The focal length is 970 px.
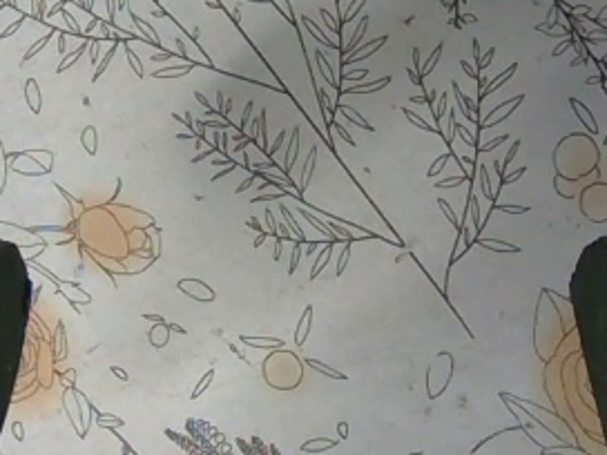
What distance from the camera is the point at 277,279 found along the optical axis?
0.209m

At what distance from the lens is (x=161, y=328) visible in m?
0.216

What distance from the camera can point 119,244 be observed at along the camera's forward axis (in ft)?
0.697

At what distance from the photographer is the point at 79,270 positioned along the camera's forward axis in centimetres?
21.6

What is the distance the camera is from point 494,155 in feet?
0.640

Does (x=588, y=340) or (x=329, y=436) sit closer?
(x=588, y=340)

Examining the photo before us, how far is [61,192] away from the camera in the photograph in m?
0.211

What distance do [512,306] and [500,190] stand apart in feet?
0.082

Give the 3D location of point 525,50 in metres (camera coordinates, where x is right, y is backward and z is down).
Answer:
(0.044, -0.189, -0.035)

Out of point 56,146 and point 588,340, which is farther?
point 56,146

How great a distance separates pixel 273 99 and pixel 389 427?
0.248 feet

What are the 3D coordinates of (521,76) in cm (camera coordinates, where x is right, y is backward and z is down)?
(4.3, -19.0, -3.0)

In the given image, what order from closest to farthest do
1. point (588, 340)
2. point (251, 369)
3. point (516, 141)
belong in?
point (588, 340) → point (516, 141) → point (251, 369)

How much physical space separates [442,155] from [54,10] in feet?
0.285

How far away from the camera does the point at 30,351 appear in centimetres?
22.3

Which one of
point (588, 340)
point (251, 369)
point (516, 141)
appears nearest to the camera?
point (588, 340)

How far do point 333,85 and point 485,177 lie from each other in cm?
3.6

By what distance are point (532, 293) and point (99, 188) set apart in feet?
0.310

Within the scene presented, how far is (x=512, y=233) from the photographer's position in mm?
199

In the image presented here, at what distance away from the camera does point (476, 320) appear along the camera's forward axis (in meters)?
0.205

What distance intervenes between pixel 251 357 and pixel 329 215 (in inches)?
1.46

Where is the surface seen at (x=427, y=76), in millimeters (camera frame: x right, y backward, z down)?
(25, -193, -31)

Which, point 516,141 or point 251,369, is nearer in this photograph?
point 516,141
